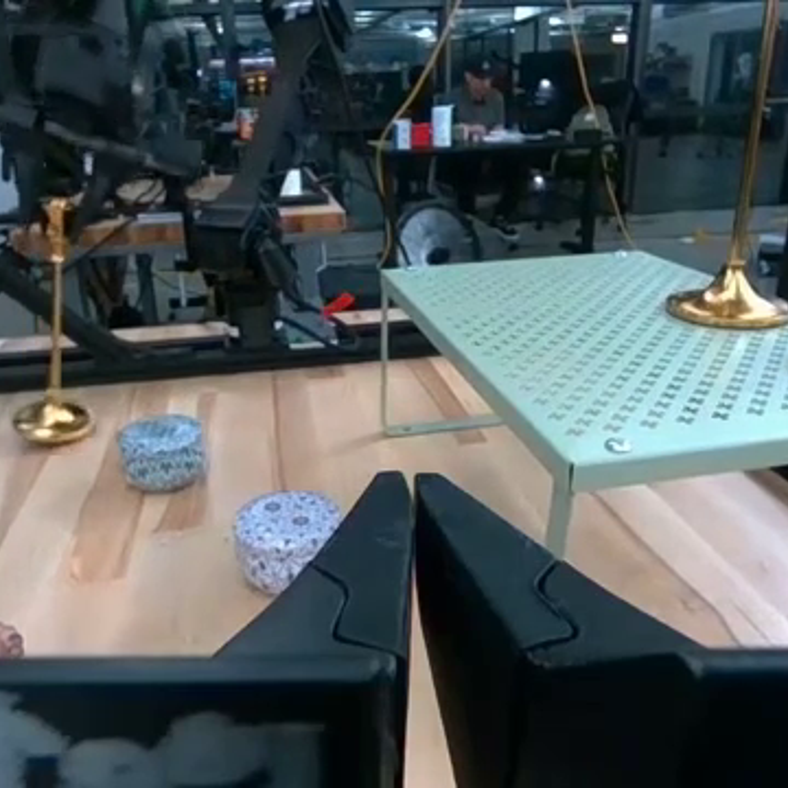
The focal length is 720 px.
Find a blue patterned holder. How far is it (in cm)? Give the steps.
Pixel: (163, 441)
Opposite edges: (123, 459), (201, 449)
Apparent size = √((201 − 123)² + (459 − 449)²) = 79 px
True size ≈ 5.5 cm
Distance from the camera = focal length × true size ÷ apparent size = 720 × 5.5 ÷ 79 = 50.1 cm
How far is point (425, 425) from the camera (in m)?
0.61
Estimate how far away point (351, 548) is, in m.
0.08
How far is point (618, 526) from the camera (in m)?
0.46
